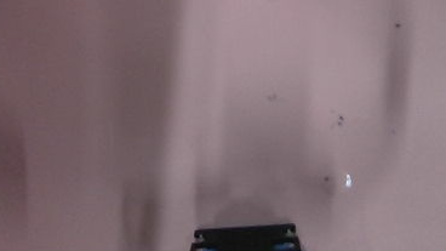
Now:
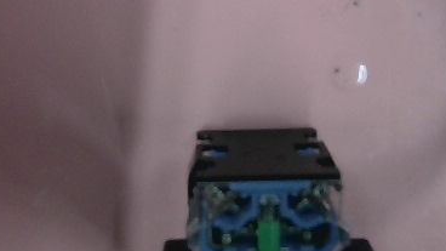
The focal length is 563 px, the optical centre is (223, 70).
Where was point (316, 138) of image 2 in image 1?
[293, 234]
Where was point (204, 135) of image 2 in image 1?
[199, 234]
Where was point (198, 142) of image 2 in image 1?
[194, 241]
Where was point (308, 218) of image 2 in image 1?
out of view
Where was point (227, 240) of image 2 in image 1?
out of view
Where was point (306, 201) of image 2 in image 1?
out of view
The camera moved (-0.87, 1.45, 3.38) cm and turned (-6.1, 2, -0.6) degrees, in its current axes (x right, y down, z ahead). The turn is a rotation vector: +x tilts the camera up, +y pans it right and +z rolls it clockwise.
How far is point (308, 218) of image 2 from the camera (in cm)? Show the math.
Same point in image 1: out of view, so can't triangulate
Depth by eye ≈ 13.1 cm
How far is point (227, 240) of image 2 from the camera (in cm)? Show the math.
Same point in image 1: out of view, so can't triangulate
Depth by eye ≈ 13.2 cm
